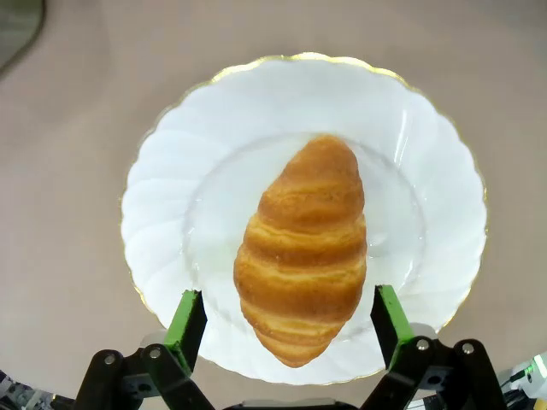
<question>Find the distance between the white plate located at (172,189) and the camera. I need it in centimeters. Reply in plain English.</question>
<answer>About 16.5 cm from the camera.</answer>
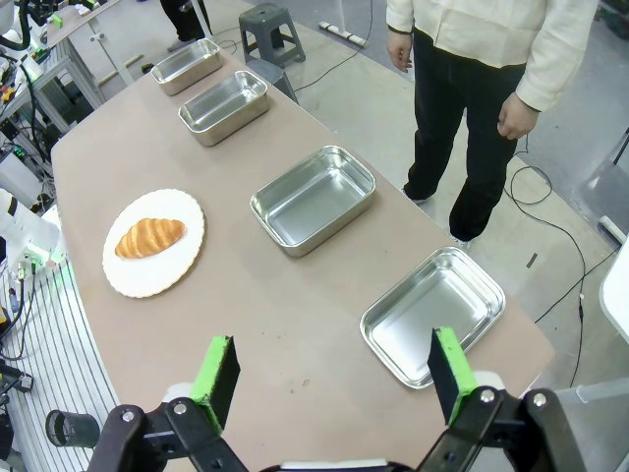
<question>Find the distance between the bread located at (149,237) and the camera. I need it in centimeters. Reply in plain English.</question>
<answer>About 58.2 cm from the camera.</answer>
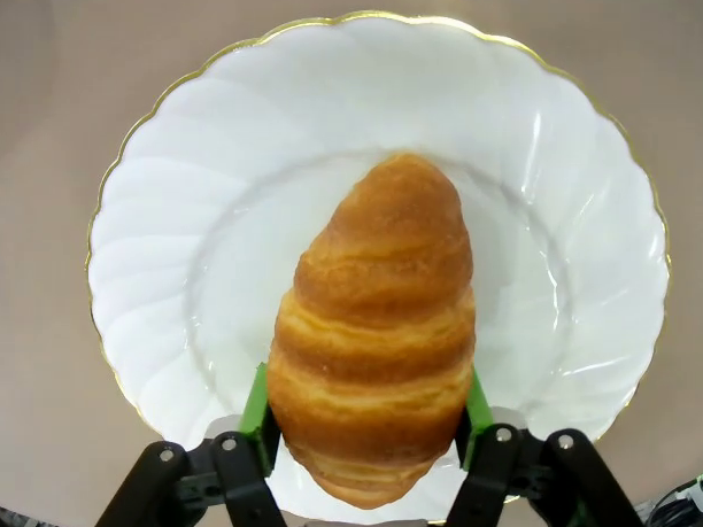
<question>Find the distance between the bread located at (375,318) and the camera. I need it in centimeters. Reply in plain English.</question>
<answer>About 10.1 cm from the camera.</answer>
